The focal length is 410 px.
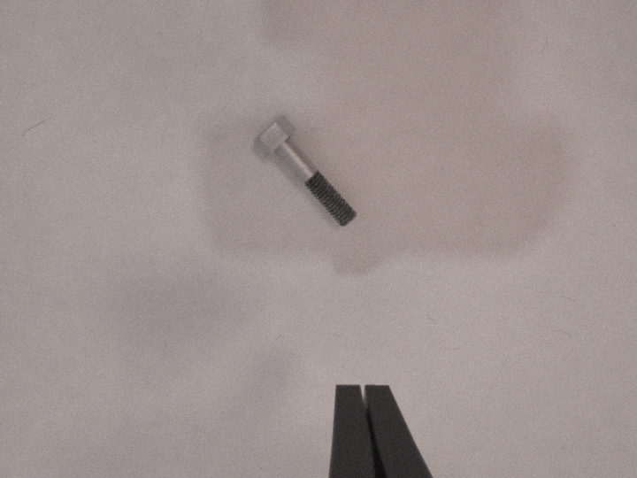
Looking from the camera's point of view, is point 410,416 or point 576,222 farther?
point 410,416

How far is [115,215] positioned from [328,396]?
5.65 inches

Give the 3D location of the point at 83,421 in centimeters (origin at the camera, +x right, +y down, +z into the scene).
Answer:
(-12.9, 10.0, 22.4)

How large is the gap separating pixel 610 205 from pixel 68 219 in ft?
0.849

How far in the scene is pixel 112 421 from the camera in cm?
22.5

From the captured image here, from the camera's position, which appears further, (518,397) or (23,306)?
(518,397)

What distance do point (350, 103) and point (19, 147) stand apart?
149 millimetres

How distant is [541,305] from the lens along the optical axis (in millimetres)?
211

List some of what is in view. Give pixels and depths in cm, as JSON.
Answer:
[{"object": "bolt", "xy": [303, 168], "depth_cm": 17.6}]

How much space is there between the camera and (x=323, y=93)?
179mm

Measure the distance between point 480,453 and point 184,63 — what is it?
0.258 meters

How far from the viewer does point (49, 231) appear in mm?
194

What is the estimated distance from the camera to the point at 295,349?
215mm

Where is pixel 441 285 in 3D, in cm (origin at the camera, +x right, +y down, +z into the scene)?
(6.2, 2.3, 20.6)

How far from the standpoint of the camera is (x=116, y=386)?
0.717 ft

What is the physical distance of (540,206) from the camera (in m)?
0.196

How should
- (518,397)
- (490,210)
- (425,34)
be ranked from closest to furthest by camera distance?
1. (425,34)
2. (490,210)
3. (518,397)

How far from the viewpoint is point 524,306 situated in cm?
21.1
